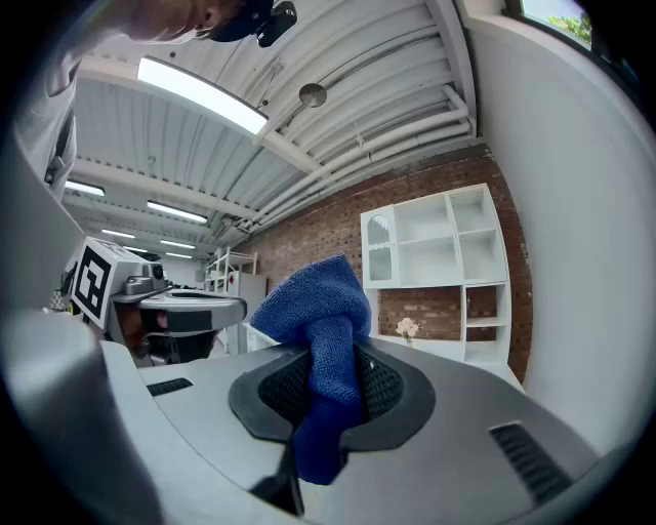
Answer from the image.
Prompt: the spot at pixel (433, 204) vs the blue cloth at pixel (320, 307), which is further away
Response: My answer is the spot at pixel (433, 204).

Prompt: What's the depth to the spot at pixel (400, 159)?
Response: Roughly 131 cm from the viewpoint.

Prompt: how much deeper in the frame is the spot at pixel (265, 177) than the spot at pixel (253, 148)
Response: Something like 65 cm.

